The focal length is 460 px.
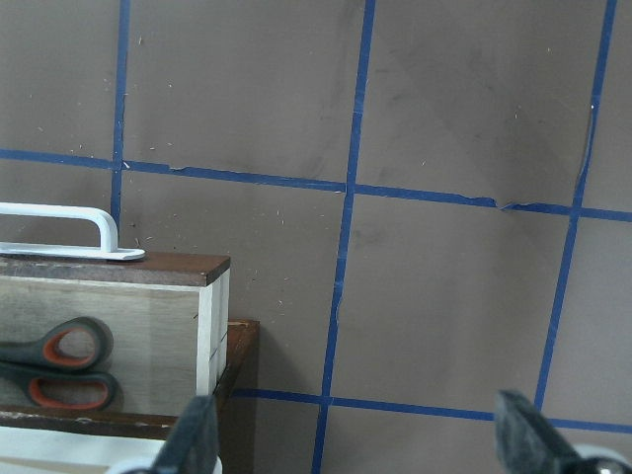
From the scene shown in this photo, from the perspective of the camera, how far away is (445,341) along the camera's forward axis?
0.502 meters

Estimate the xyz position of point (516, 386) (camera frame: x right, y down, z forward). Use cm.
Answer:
(22.2, 16.5, 50.9)

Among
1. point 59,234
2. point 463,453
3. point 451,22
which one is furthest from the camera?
point 463,453

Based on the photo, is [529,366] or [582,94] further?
[529,366]

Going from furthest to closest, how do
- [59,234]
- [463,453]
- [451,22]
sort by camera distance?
[463,453] > [59,234] > [451,22]

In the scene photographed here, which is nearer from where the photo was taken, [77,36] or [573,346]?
[77,36]

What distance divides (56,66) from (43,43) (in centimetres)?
2.5

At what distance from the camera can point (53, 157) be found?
0.476 metres

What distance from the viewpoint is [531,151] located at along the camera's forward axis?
47.0cm

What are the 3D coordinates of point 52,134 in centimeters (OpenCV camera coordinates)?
(-27.3, -10.7, 47.2)

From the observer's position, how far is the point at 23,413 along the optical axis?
0.968 ft

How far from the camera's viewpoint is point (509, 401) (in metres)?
0.135

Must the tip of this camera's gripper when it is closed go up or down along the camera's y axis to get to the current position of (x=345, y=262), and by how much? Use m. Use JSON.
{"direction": "up", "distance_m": 0.033}

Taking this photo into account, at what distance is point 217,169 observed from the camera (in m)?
0.476

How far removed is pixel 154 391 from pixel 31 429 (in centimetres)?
9.9

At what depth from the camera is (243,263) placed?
49.1cm

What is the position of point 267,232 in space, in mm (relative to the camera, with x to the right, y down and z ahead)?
(-53, -6, 486)

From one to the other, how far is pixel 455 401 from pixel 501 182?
0.808 feet

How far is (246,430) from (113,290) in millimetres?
245

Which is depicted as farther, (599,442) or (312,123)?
(599,442)

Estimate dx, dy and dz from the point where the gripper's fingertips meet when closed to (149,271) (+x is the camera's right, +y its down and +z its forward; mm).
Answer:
(-140, -33, 188)

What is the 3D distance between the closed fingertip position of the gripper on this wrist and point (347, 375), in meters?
0.362

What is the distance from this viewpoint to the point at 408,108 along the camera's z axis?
46.5cm

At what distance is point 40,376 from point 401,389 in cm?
35.3

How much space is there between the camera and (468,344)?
0.502 meters

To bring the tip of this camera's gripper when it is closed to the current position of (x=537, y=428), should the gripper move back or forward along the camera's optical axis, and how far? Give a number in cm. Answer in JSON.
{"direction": "back", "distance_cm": 4.1}

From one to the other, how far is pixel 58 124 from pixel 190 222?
0.166m
